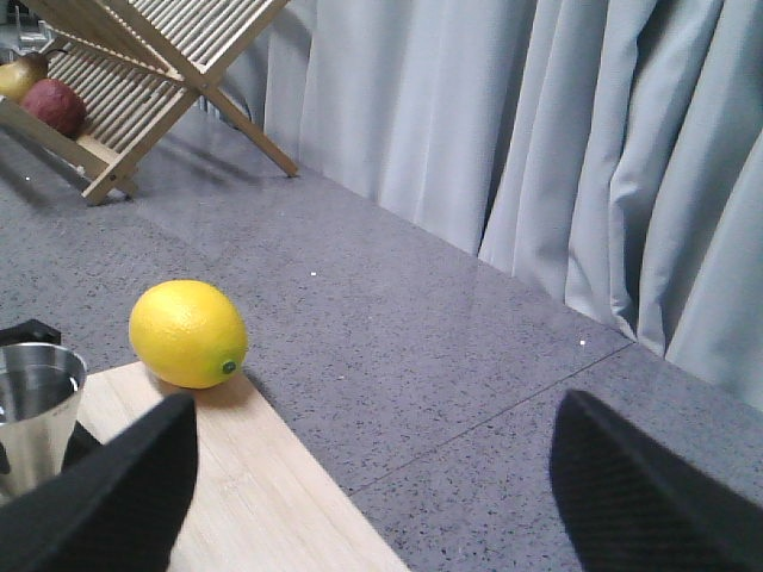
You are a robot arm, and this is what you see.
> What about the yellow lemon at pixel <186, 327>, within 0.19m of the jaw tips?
No.
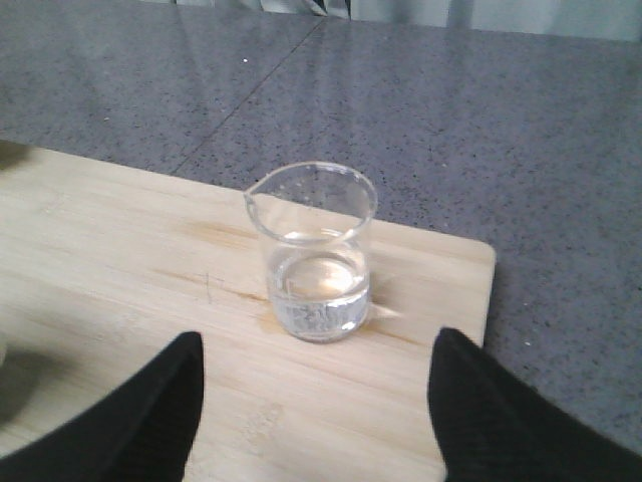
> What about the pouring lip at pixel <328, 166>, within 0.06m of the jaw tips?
No.
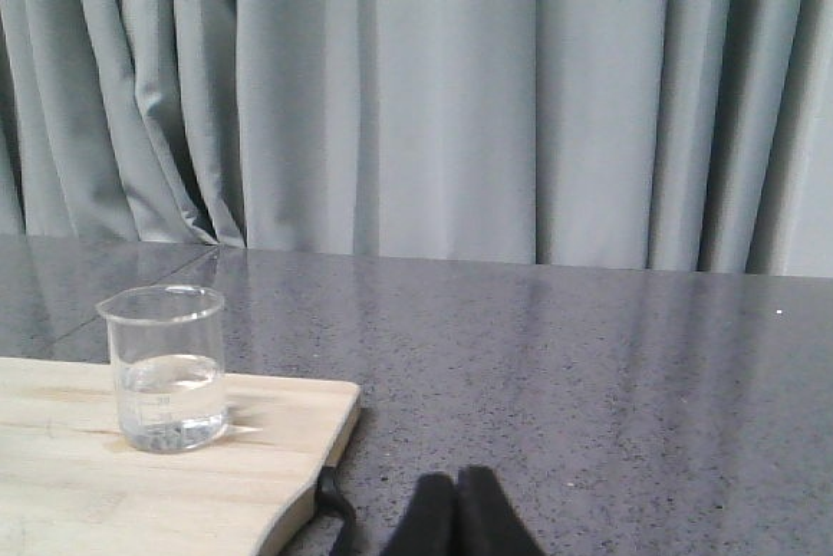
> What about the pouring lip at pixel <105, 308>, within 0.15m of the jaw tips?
No.
